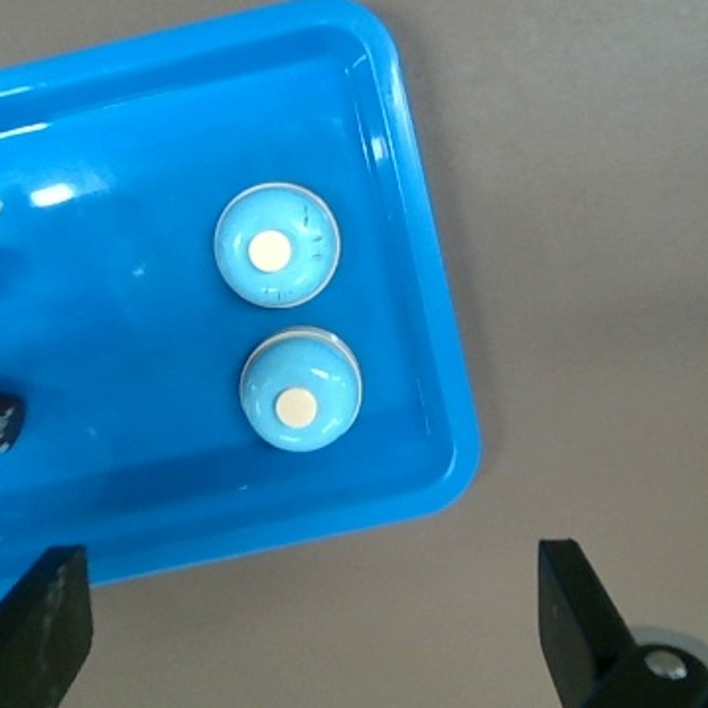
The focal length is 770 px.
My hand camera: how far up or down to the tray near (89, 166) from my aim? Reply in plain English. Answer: The vertical component of the tray's offset from the gripper axis, in the wrist image, is 91 millimeters up.
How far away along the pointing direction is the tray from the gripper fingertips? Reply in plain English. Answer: Along the tool axis, the tray sits beyond the tool tip by 248 millimeters.
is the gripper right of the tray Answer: yep
